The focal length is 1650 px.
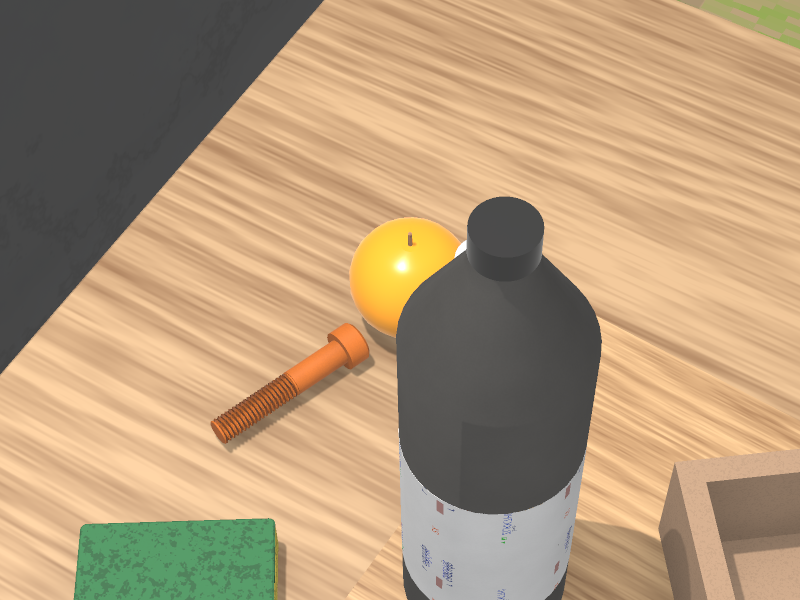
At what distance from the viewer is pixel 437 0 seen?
45.22 inches

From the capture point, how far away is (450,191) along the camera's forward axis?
3.449ft

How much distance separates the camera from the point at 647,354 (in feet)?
3.203

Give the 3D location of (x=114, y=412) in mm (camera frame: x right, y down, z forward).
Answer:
(-166, 66, 961)

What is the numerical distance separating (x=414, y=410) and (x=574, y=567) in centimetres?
23.2

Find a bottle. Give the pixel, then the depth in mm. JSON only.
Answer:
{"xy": [493, 415], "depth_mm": 678}

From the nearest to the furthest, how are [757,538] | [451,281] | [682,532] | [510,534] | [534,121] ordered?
[451,281] → [510,534] → [682,532] → [757,538] → [534,121]

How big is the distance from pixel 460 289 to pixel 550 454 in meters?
0.095

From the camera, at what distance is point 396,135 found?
1079 mm

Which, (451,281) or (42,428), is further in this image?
(42,428)

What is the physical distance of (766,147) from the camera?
1.068m

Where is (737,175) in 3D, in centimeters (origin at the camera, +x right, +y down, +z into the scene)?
(21.6, -8.0, 105.5)

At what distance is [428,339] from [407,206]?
371mm

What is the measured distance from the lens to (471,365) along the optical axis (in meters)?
0.670

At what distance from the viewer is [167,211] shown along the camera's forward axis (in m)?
1.045

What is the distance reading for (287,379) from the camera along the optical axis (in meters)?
0.949

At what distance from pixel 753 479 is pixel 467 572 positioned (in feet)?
0.530

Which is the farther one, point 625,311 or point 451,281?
point 625,311
